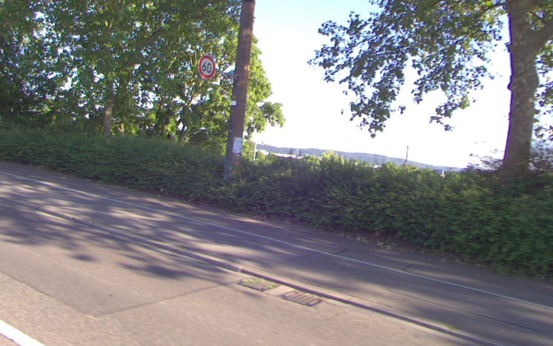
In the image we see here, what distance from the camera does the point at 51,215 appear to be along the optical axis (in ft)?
28.2

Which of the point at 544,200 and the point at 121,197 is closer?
the point at 544,200

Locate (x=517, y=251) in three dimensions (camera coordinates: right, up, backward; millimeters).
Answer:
(4498, -1401, -7869)

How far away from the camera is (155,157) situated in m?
13.6

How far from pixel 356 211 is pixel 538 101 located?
6267mm

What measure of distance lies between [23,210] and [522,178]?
10180mm

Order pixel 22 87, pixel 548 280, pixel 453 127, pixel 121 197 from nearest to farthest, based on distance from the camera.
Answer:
pixel 548 280 < pixel 121 197 < pixel 453 127 < pixel 22 87

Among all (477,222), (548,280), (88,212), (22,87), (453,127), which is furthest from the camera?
(22,87)

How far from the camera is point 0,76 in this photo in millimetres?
20847

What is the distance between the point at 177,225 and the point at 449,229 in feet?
18.0

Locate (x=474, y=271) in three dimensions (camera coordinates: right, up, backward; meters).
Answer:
(3.64, -1.74, -7.75)

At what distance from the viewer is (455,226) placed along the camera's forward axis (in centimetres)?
851

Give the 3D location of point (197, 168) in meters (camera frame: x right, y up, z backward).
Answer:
(-2.33, 0.13, -12.69)

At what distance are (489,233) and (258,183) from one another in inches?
225

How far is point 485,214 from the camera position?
8259 mm

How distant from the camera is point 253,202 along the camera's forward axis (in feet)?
37.3

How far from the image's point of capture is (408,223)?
29.9 feet

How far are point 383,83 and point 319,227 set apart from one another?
13.2 ft

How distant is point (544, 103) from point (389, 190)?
18.3ft

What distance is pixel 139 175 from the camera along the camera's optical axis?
13.5m

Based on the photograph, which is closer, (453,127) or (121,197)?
(121,197)

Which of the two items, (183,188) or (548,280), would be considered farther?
(183,188)

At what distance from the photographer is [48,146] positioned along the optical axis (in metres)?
16.4
